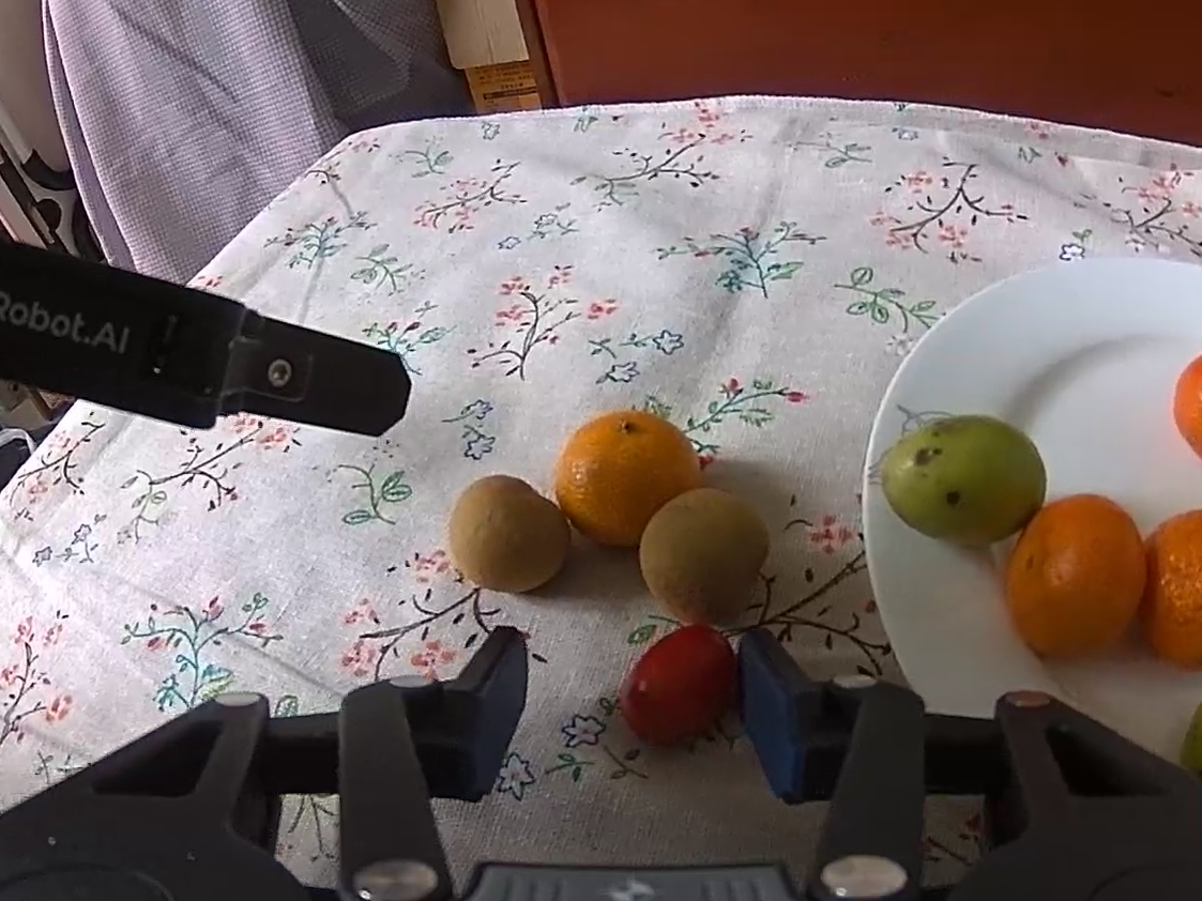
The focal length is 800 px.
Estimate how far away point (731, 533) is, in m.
0.169
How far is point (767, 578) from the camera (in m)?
0.186
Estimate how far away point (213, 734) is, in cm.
7.8
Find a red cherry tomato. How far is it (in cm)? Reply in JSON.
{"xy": [678, 688], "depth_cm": 14.8}
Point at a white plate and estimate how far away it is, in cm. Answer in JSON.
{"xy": [1076, 351], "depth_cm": 20.3}
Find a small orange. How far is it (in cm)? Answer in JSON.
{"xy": [624, 467], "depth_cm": 18.4}
